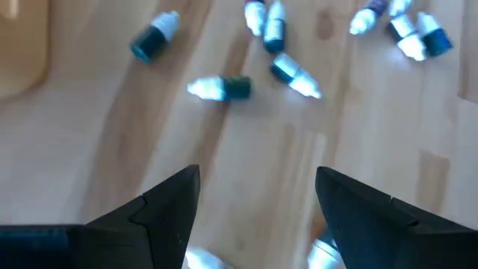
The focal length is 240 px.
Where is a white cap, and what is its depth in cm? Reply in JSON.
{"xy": [165, 22], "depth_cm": 18.9}
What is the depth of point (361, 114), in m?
0.22
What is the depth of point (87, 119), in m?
0.18
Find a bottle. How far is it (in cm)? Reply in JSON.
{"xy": [153, 39], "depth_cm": 18.4}
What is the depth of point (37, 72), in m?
0.17
